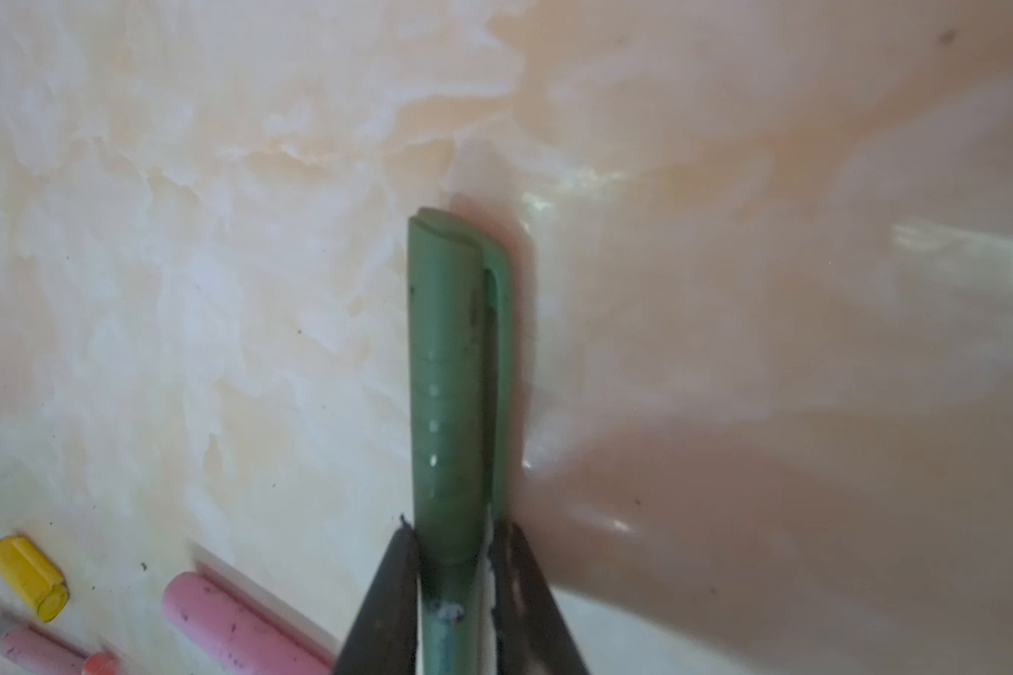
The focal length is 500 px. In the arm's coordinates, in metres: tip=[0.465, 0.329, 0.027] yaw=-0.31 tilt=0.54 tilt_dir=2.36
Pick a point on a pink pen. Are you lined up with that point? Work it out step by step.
Pink pen: at (32, 650)
Going straight down, the gripper lands at: (449, 551)
Gap right in the picture ≈ -0.217 m
Gap up in the picture ≈ -0.141 m
Picture right, in the arm's axes = (cos(yaw), sin(yaw)) = (cos(-0.31), sin(-0.31)) = (0.952, -0.305)
Picture up, in the arm's axes = (-sin(yaw), cos(yaw)) = (0.305, 0.952)
Move = gap right · picture right + gap up · picture up = -0.217 · (0.952, -0.305) + (-0.141) · (0.305, 0.952) = (-0.250, -0.068) m
New position = tip + move = (0.465, 0.329) + (-0.250, -0.068) = (0.215, 0.261) m
Distance to move = √((-0.250)² + (-0.068)²) = 0.259 m
Lined up (within 0.02 m)? 0.259 ≥ 0.02, so no
